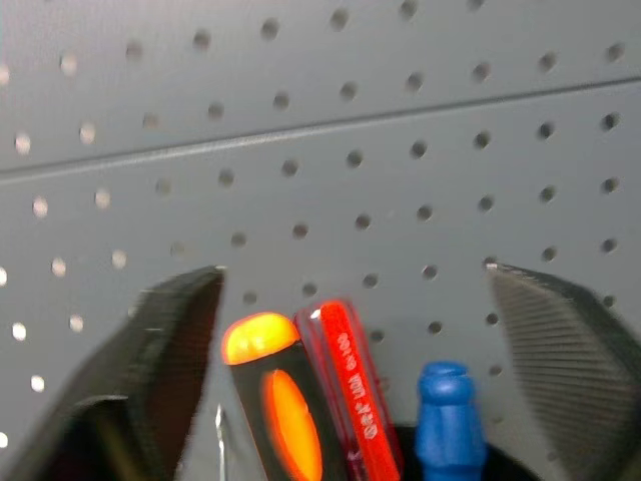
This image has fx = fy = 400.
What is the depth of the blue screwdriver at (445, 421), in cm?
11.9
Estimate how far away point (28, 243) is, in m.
0.16
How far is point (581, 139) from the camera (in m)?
0.16
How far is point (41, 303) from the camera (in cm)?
16.9
